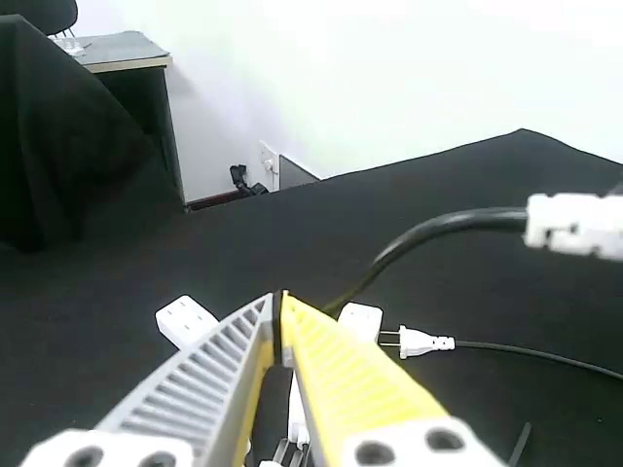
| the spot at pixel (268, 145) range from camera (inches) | 59 |
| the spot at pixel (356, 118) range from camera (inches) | 42 |
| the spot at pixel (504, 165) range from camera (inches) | 25 |
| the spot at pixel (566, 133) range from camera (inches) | 27 |
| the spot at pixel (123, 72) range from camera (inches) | 53 |
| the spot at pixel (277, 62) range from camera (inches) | 51 |
